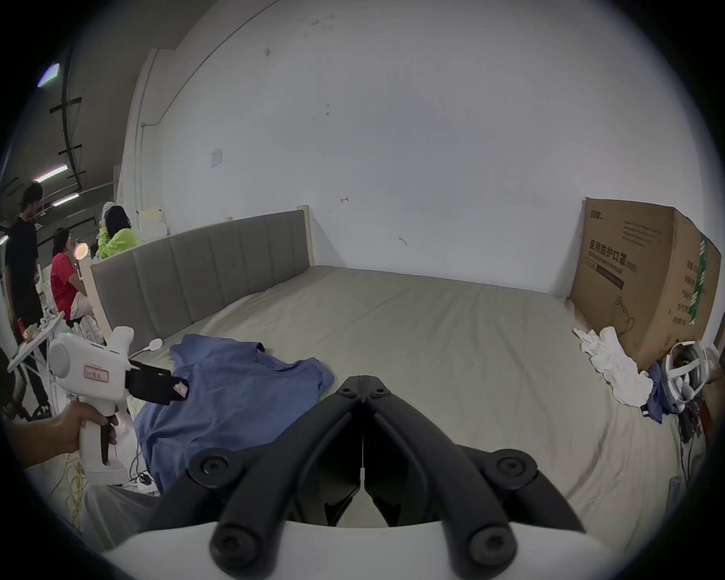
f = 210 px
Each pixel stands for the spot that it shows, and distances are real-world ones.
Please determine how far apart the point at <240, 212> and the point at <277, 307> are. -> That's roughly 122.5 cm.
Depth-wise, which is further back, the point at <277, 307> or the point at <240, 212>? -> The point at <240, 212> is the more distant one.
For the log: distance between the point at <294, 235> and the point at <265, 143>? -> It comes to 79.5 cm.
